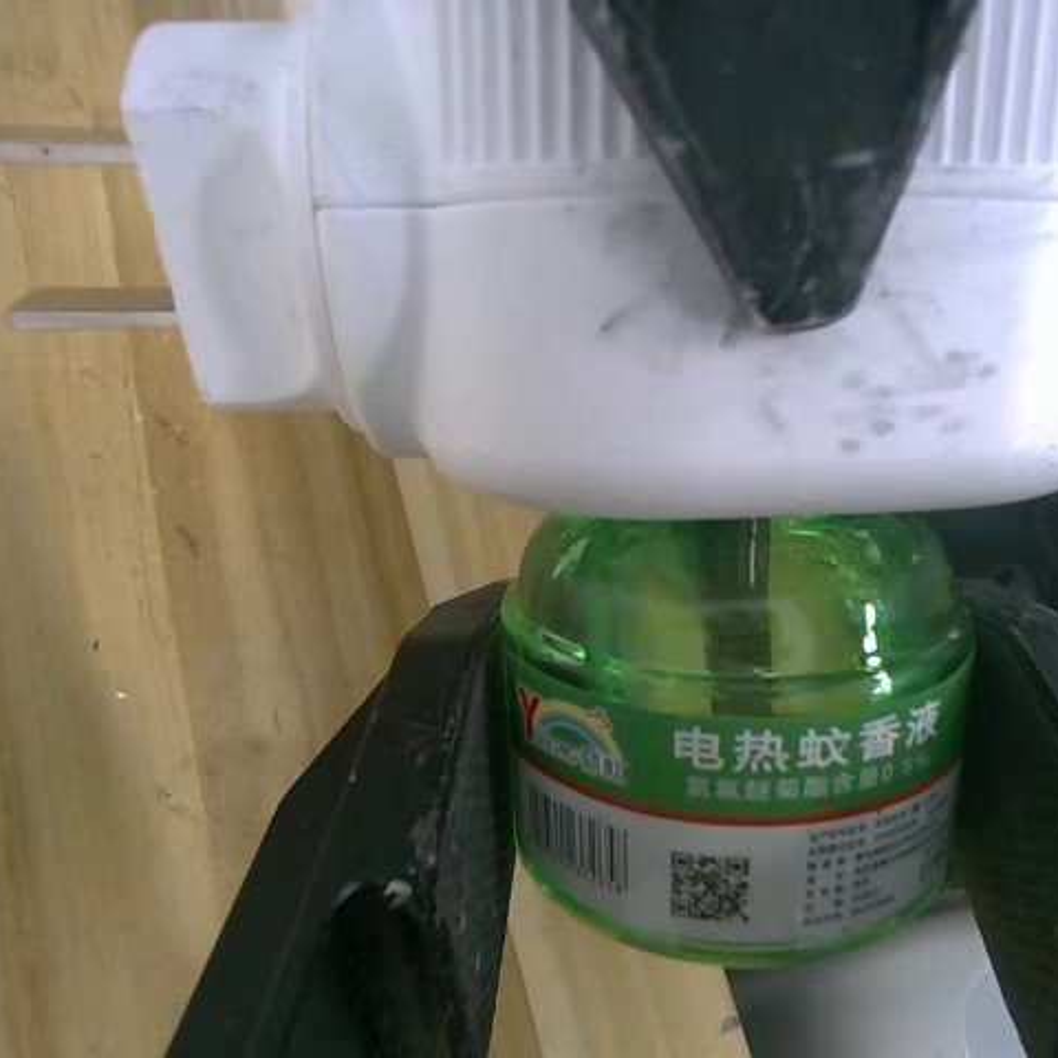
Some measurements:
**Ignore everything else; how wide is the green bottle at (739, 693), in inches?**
Around 1.4 inches across.

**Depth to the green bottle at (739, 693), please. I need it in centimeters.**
I'd say 6.2 centimeters.

